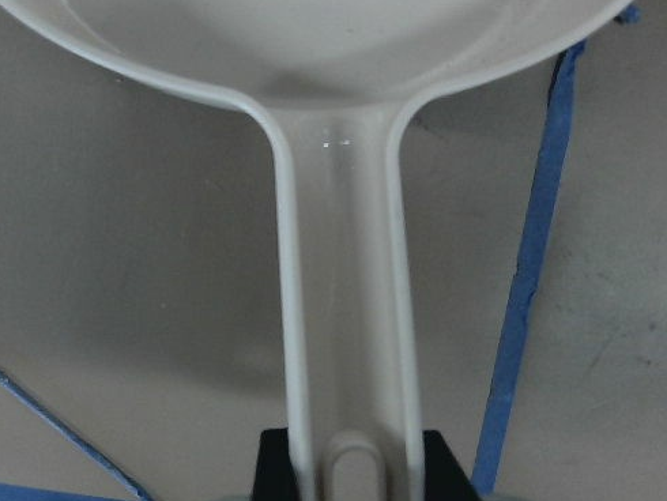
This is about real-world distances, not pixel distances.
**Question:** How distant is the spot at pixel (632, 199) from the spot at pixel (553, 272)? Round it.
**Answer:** 0.04 m

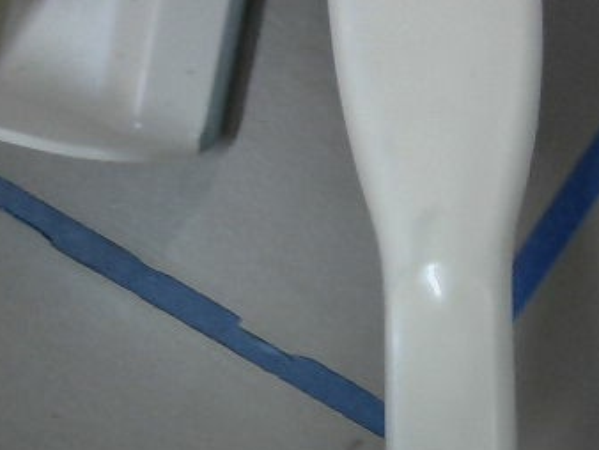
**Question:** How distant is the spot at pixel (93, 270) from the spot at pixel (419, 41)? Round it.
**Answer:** 0.14 m

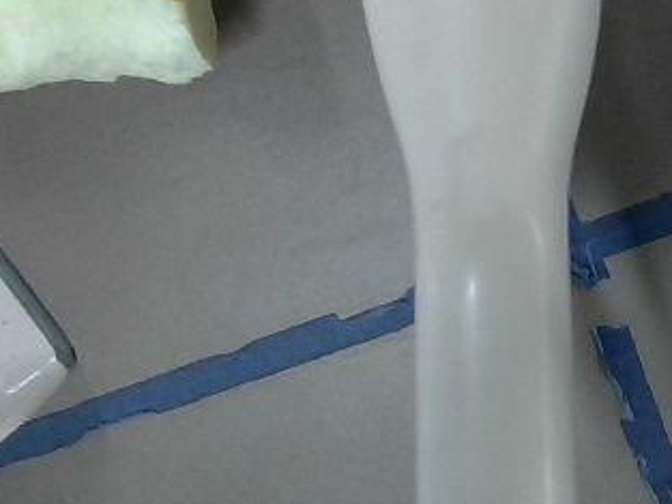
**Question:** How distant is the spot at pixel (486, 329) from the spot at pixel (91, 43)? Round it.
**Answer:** 0.12 m

